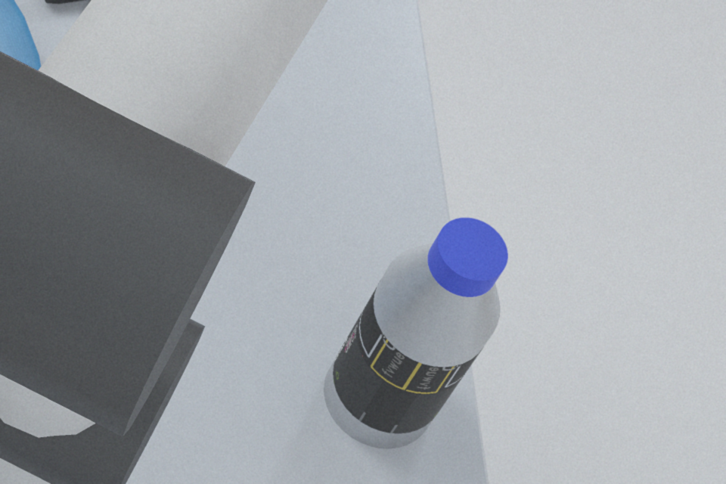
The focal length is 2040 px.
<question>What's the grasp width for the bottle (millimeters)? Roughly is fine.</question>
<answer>51 mm</answer>
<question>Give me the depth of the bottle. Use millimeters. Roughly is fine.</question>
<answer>836 mm</answer>
